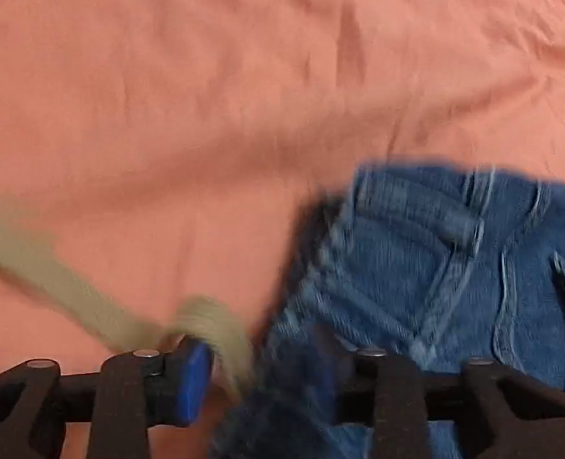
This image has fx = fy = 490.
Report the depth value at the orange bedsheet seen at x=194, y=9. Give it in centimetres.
Its depth is about 30.6 centimeters.
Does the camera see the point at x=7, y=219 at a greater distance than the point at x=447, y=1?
no
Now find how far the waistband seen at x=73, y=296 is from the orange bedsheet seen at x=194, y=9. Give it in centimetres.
About 21.7 centimeters apart.
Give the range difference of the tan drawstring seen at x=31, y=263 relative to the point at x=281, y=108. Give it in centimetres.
Estimated -8.8 centimeters.
